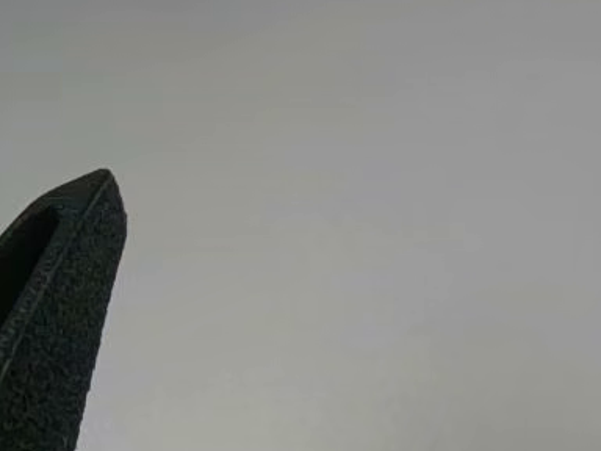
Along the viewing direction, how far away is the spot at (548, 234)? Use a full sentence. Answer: Seen from the camera, the spot at (548, 234) lies at a depth of 29.8cm.
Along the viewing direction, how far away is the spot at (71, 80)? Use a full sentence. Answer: Seen from the camera, the spot at (71, 80) lies at a depth of 42.2cm.
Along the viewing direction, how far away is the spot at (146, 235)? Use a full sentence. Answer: Seen from the camera, the spot at (146, 235) lies at a depth of 33.8cm.
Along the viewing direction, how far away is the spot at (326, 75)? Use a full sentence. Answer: Seen from the camera, the spot at (326, 75) lies at a depth of 38.6cm.
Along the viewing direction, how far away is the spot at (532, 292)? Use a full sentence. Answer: Seen from the camera, the spot at (532, 292) lies at a depth of 28.2cm.
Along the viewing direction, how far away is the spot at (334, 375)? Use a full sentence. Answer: Seen from the camera, the spot at (334, 375) lies at a depth of 27.7cm.
